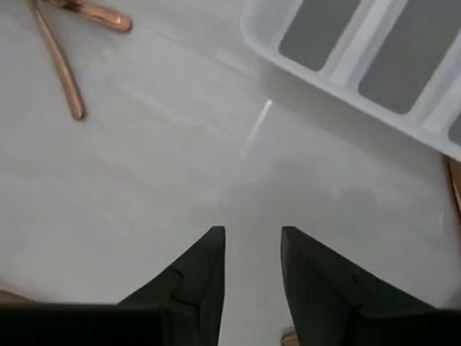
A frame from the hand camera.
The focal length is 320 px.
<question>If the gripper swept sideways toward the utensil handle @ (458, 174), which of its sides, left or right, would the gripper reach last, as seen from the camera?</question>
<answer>right</answer>
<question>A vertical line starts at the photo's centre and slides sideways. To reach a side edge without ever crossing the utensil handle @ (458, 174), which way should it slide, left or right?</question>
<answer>left</answer>
